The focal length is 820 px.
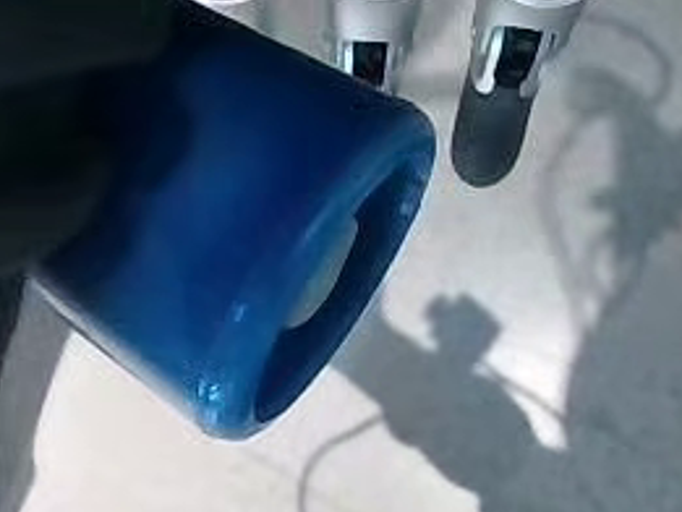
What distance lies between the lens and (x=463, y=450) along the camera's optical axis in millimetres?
520

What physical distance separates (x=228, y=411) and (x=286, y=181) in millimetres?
31

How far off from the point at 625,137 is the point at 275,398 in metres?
0.425

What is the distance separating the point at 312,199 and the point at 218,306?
0.051 feet

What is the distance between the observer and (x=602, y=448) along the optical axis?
50.4 cm

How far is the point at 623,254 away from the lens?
50.1cm

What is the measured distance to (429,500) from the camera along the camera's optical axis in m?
0.525

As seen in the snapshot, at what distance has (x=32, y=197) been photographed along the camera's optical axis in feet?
0.220

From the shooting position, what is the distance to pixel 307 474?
54.1 centimetres

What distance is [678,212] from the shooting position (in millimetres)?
495

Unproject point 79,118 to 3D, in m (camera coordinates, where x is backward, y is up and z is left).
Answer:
(-0.078, 0.013, 0.025)

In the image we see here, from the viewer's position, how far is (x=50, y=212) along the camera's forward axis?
0.229ft

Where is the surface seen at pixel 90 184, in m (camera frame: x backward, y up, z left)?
(-0.076, 0.007, 0.023)

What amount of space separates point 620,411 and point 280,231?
0.458 meters
